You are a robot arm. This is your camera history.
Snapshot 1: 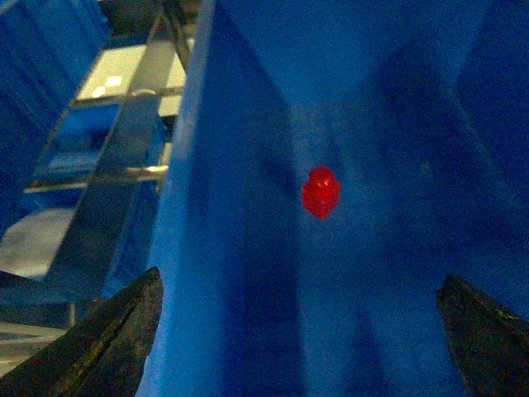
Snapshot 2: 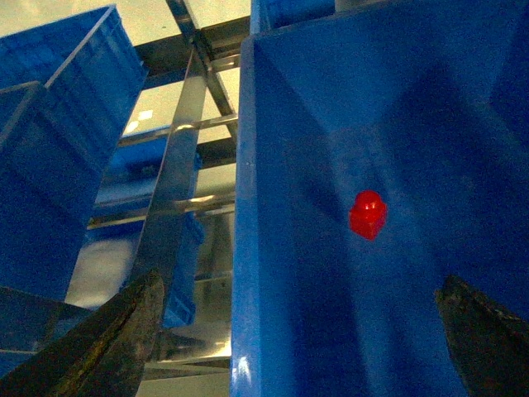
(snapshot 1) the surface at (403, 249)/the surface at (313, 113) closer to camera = the surface at (403, 249)
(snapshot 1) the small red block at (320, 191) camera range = 353 millimeters
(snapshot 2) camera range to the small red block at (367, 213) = 365 millimeters
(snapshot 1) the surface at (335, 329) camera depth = 308 millimeters
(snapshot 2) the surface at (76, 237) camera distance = 489 millimeters
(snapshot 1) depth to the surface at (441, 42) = 435 millimeters
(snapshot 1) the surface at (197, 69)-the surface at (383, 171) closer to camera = the surface at (197, 69)
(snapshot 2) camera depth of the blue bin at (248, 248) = 226 millimeters
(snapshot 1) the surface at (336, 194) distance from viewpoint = 368 millimeters
